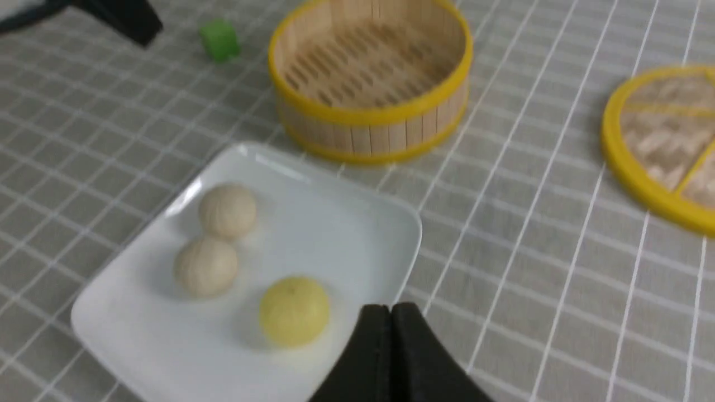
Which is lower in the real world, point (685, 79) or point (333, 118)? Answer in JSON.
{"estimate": "point (685, 79)"}
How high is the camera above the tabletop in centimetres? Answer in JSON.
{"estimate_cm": 38.7}
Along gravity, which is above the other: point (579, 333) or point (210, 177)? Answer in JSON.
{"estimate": "point (210, 177)"}
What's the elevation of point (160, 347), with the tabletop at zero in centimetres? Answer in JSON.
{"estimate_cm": 1.5}
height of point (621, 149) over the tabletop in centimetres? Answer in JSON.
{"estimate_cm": 1.9}
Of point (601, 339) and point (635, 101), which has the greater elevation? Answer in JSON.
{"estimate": "point (635, 101)"}
